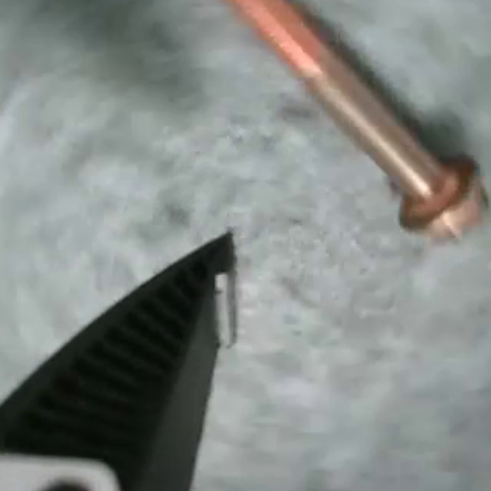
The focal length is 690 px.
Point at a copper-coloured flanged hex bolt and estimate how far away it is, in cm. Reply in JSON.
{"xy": [442, 206], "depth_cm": 14.3}
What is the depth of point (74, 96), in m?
0.138
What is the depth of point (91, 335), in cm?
9.9
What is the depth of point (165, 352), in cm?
10.0
